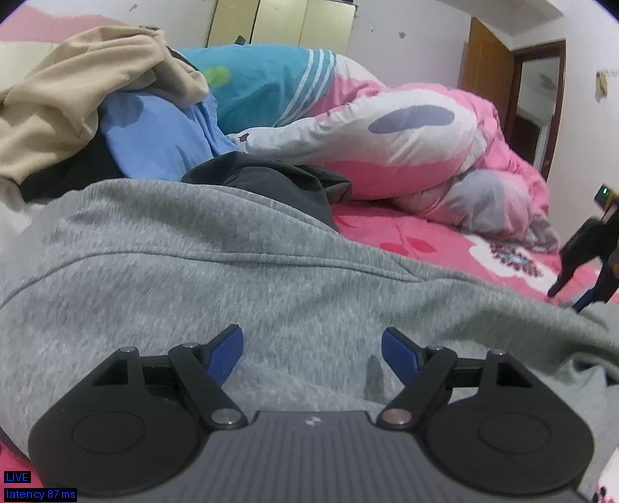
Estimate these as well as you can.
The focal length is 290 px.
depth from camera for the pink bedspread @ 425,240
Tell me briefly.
Roughly 43.9 centimetres.
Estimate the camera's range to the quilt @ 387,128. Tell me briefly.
Roughly 41.6 centimetres from the viewpoint.
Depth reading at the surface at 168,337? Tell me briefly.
12.8 centimetres.
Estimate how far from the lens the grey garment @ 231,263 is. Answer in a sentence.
The depth is 16.9 centimetres.
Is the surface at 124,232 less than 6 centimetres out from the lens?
no
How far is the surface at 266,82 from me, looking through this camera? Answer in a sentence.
The camera is 45.8 centimetres from the surface at 266,82.
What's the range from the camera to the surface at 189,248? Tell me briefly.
Roughly 16.2 centimetres.
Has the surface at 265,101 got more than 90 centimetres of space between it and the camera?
no
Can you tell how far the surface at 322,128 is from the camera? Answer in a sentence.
It's 39.3 centimetres away.
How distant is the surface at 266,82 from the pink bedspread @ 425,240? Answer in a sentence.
The distance is about 40.4 centimetres.
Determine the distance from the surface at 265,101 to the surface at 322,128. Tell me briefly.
Roughly 16.8 centimetres.
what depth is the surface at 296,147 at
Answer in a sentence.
It's roughly 40.4 centimetres from the lens.
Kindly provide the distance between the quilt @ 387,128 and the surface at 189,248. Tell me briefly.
Around 38.3 centimetres.
